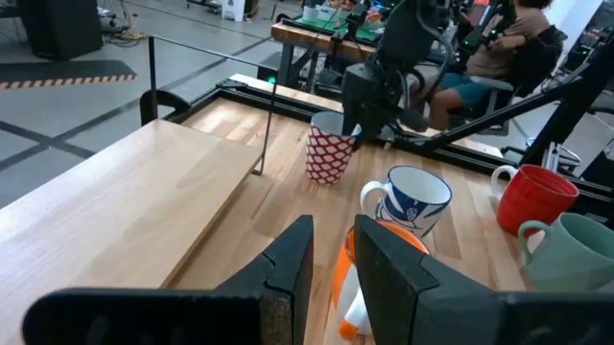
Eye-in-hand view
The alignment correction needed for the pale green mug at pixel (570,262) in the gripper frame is 33 centimeters to the right and 18 centimeters down.
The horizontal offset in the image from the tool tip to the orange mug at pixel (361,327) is 3 centimeters to the right.
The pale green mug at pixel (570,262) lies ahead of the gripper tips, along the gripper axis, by 24 centimeters.
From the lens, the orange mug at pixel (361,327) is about 26 centimeters away.
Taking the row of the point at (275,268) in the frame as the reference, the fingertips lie above it.
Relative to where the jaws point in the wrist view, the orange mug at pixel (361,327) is 16 centimeters down.
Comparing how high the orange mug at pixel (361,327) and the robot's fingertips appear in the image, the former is lower.
